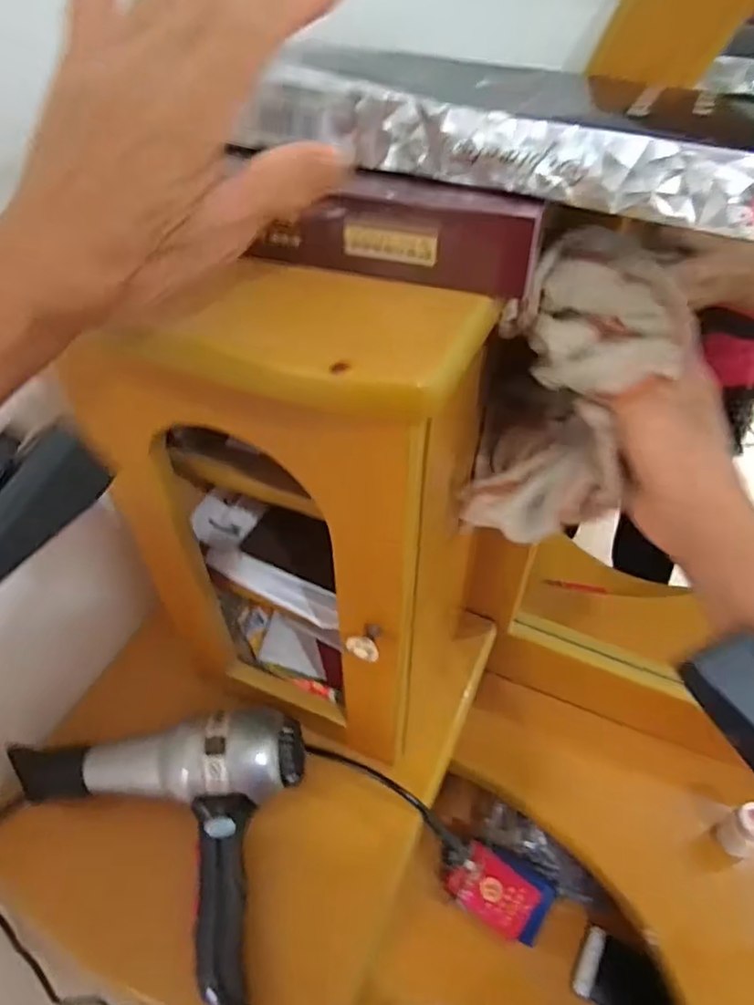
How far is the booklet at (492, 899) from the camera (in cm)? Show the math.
Edge pixels: (447, 865), (539, 932)
True span ≈ 13.1 cm
Apparent span = sqrt((539 - 447)^2 + (932 - 865)^2) = 114 px
Focal length ≈ 620 px
Distance = focal length * true span / apparent span = 620 * 13.1 / 114 = 71.2 cm
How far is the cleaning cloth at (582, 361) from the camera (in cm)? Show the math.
Edge pixels: (636, 241), (508, 540)
True span ≈ 17.9 cm
Apparent span = sqrt((636 - 508)^2 + (540 - 241)^2) = 325 px
Distance = focal length * true span / apparent span = 620 * 17.9 / 325 = 34.1 cm
